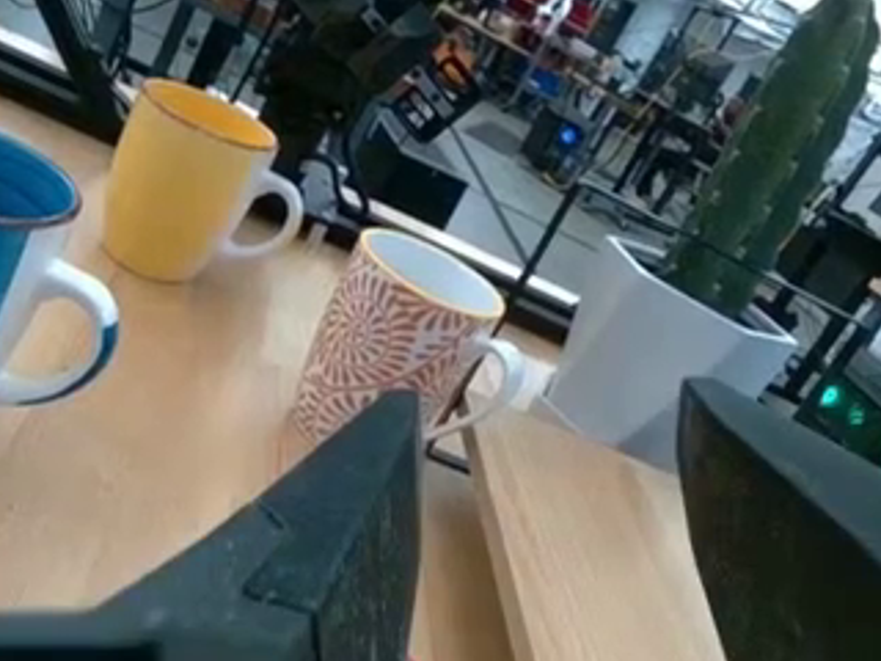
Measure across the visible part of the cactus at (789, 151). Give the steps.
Physical span ≈ 5.9 cm
Opposite edges: (739, 124), (821, 169)
Span in pixels = √((821 − 739)² + (169 − 124)²) = 94 px
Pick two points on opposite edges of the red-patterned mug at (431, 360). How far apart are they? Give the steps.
Physical span ≈ 11.1 cm
Opposite edges: (321, 324), (519, 390)
Span in pixels = √((519 − 321)² + (390 − 324)²) = 209 px
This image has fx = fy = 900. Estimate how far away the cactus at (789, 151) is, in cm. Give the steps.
Depth = focal length × physical span / span in pixels = 900 × 5.9 / 94 = 56.5 cm
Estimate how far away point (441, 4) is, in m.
0.574
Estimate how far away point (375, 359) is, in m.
0.435
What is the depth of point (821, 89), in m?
0.555
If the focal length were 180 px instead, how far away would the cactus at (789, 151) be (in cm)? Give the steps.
Depth = focal length × physical span / span in pixels = 180 × 5.9 / 94 = 11.3 cm
